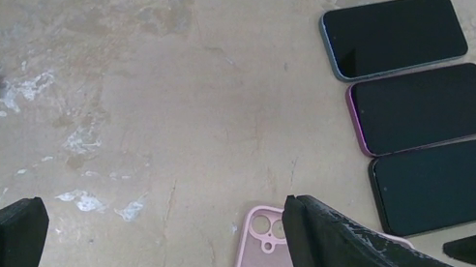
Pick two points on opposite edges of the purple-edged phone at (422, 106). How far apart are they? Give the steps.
Actual size: about 6.8 cm
Edge pixels: (415, 73), (430, 144)
Size in the image = sqrt((430 - 415)^2 + (144 - 73)^2) = 73 px
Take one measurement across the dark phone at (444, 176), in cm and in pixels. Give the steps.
Actual size: about 7.1 cm
Edge pixels: (438, 146), (456, 225)
Size in the image = sqrt((456 - 438)^2 + (225 - 146)^2) = 81 px
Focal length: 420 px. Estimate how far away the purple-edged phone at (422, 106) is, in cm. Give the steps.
Depth = focal length * actual size / size in the image = 420 * 6.8 / 73 = 39.1 cm
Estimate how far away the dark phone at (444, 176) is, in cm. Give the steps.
Depth = focal length * actual size / size in the image = 420 * 7.1 / 81 = 36.8 cm
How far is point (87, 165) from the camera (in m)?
0.347
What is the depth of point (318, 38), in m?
0.398
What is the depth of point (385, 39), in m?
0.396
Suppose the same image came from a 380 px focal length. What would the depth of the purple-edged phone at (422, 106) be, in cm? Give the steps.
Depth = focal length * actual size / size in the image = 380 * 6.8 / 73 = 35.4 cm
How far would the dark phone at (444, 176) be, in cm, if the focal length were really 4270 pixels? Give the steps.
Depth = focal length * actual size / size in the image = 4270 * 7.1 / 81 = 374.3 cm
